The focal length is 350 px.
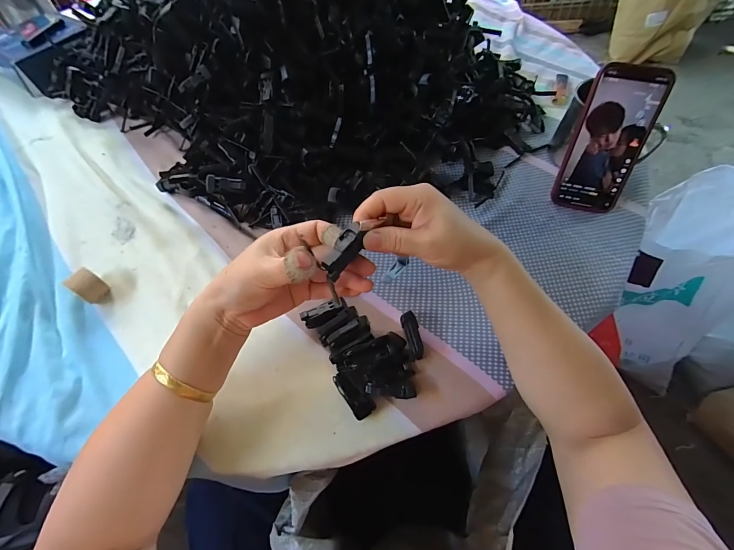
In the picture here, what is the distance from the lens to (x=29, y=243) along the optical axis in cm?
41.6

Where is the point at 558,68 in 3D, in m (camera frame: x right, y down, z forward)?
(0.350, -0.378, 0.633)

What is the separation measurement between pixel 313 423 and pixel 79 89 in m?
0.64

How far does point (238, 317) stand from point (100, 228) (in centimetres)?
29.1

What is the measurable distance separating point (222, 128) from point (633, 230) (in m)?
0.53

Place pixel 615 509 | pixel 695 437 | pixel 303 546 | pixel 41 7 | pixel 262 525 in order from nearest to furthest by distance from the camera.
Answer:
pixel 615 509, pixel 303 546, pixel 262 525, pixel 41 7, pixel 695 437

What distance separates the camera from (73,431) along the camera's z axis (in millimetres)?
311

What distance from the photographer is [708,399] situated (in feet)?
3.50

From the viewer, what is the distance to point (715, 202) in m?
0.77

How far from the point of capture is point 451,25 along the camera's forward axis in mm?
488

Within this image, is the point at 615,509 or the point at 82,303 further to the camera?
the point at 82,303

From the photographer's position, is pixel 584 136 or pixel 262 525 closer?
pixel 584 136

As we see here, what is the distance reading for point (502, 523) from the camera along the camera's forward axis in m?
0.43

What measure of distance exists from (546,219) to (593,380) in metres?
0.23

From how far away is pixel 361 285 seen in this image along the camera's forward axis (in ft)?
0.91

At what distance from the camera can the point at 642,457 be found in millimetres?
282

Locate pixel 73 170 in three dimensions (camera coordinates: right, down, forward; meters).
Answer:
(-0.408, -0.146, 0.482)

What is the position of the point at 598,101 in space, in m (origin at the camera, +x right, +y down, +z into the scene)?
(0.267, -0.201, 0.400)

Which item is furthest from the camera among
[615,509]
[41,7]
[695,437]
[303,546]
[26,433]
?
[695,437]

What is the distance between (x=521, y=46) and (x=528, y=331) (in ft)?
2.16

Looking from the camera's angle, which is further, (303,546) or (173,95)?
(173,95)

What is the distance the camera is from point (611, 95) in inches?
15.62

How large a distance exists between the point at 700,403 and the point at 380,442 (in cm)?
129.0
